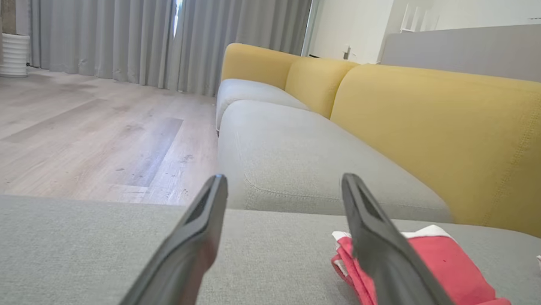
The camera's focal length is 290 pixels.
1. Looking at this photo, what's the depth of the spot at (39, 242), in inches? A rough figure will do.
11in
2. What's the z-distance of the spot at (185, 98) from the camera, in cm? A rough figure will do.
310cm
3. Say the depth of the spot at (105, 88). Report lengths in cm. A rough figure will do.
283cm
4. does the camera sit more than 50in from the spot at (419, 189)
no
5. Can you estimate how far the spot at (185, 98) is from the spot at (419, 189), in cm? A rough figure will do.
276cm
